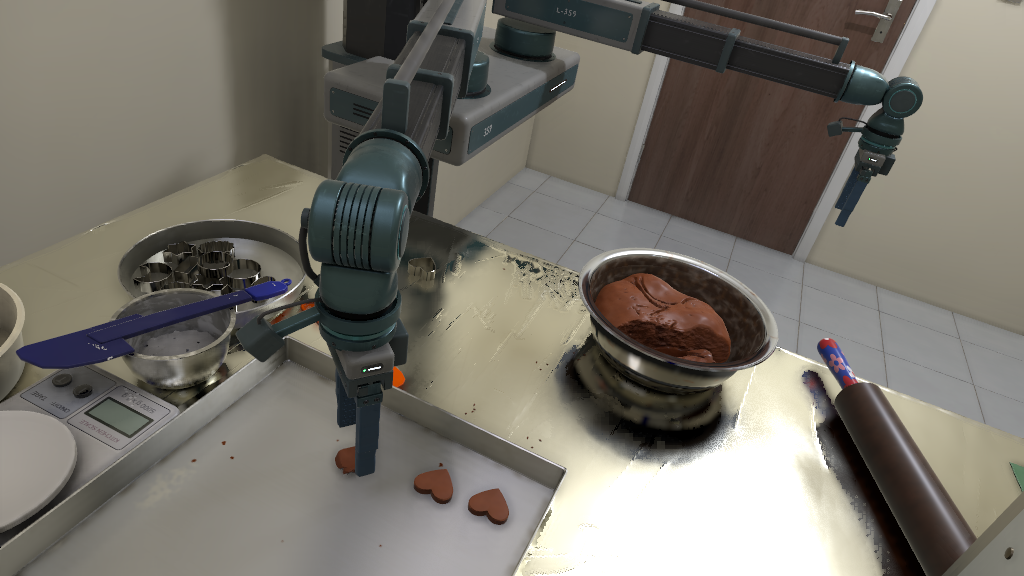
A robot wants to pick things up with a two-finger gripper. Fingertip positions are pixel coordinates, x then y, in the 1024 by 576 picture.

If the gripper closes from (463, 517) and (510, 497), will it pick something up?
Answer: Yes

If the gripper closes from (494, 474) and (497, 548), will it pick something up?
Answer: Yes

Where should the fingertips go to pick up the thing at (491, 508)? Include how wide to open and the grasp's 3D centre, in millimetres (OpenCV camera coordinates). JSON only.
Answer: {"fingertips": [[458, 504], [515, 510]], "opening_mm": 56, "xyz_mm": [-24, 216, 631]}

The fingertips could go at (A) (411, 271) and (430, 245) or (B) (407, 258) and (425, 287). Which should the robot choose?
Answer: B

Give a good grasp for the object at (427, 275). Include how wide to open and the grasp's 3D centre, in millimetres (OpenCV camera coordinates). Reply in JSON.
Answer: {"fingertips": [[392, 273], [448, 267]], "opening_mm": 87, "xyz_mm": [-134, -26, 950]}

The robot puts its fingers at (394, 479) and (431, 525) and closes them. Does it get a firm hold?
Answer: No

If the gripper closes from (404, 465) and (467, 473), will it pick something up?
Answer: No

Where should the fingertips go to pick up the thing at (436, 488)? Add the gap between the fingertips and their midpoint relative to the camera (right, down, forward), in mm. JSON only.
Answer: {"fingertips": [[400, 485], [464, 494]], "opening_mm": 64, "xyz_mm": [-79, 201, 637]}

